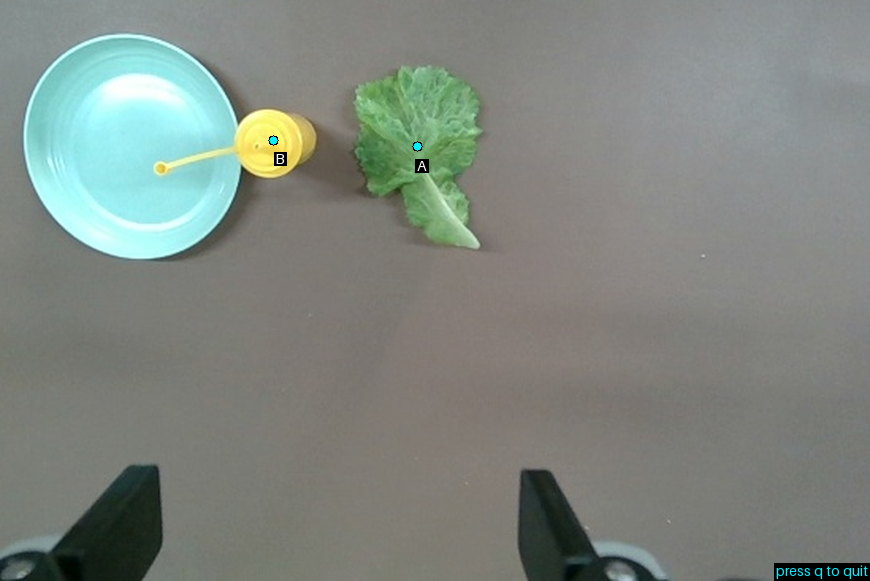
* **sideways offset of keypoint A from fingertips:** Right by 43 millimetres.
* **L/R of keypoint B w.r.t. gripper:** Left.
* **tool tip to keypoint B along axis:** 271 millimetres.
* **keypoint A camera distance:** 545 millimetres.
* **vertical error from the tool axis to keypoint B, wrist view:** Up by 111 millimetres.
